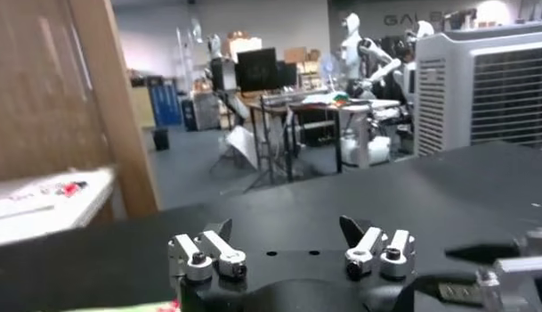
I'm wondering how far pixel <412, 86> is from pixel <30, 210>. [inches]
Approximately 84.2 inches.
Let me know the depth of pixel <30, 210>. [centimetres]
Approximately 74.4 centimetres.
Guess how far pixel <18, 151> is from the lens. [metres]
Approximately 1.212 metres.
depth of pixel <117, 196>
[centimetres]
Approximately 114.5 centimetres.
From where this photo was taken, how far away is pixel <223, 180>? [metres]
Approximately 3.204 metres.
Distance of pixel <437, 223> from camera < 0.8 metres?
Yep.
